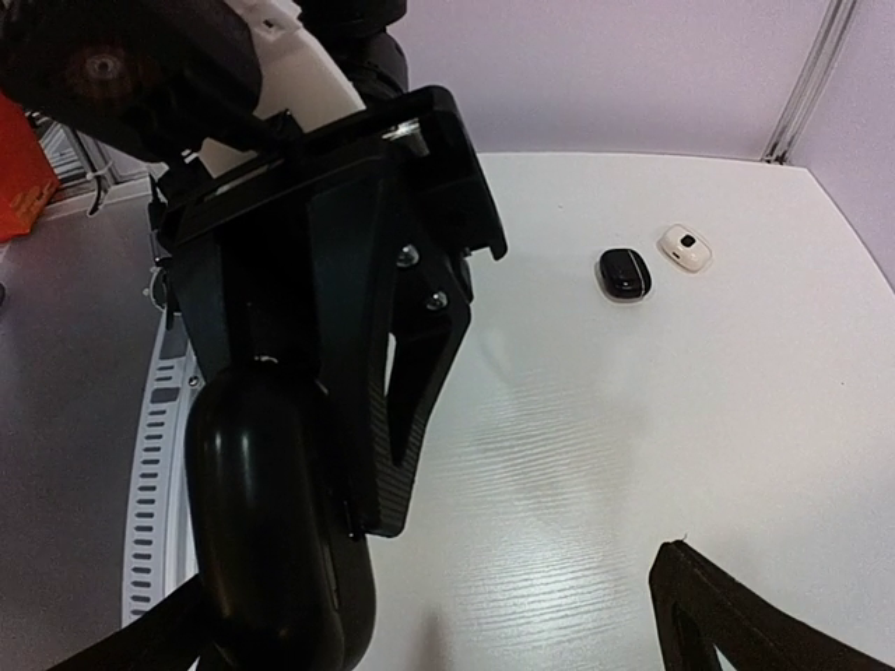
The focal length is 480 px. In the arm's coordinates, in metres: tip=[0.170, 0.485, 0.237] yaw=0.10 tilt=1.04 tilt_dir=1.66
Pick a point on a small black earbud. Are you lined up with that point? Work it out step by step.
Small black earbud: pixel (623, 273)
Where the gripper would land if it went straight down: (450, 610)
Error right in the image ≈ 0.162 m
Error up in the image ≈ 0.269 m
Image right, in the arm's axes = (cos(yaw), sin(yaw)) = (cos(0.10), sin(0.10)) = (0.995, 0.100)
Image up, in the arm's axes = (-sin(yaw), cos(yaw)) = (-0.100, 0.995)
Move = error right × image right + error up × image up = 0.162 × (0.995, 0.100) + 0.269 × (-0.100, 0.995) = (0.134, 0.284) m
Target = tip + move = (0.170, 0.485) + (0.134, 0.284) = (0.304, 0.769) m
Length of the move = √(0.134² + 0.284²) = 0.314 m
Lined up (within 0.02 m)? 0.314 ≥ 0.02, so no
